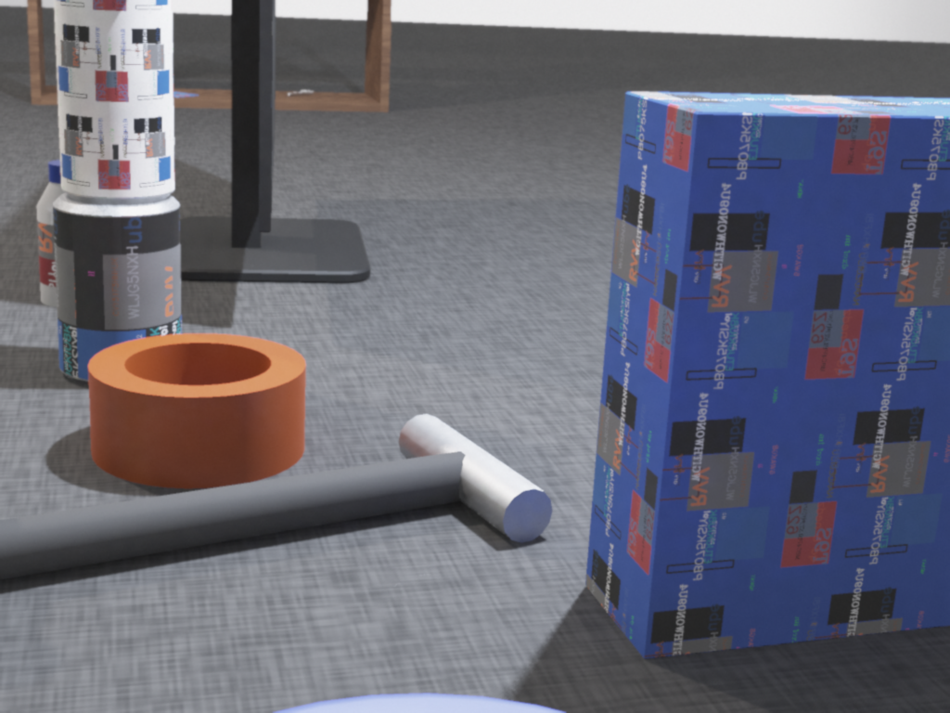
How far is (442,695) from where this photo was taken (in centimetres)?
44.7

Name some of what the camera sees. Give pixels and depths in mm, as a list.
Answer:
- monitor (288, 238): 1190 mm
- can (114, 277): 781 mm

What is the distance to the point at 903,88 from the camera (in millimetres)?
3236

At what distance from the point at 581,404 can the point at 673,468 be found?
1.046ft

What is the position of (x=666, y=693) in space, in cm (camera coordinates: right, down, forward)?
(7.2, 12.6, 50.0)

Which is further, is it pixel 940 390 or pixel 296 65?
pixel 296 65

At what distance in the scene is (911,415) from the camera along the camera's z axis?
1.722ft

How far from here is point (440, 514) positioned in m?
0.65

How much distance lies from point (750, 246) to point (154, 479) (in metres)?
0.33

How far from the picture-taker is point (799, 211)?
0.48m

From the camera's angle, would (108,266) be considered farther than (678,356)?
Yes

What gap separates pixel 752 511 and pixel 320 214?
90.0cm

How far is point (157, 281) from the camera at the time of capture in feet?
2.61

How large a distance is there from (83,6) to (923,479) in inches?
20.23

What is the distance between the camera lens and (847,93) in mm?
3032

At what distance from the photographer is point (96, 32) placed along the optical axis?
749 millimetres

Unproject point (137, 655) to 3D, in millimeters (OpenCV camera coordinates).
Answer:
(-128, 114, 506)

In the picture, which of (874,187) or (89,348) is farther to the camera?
(89,348)
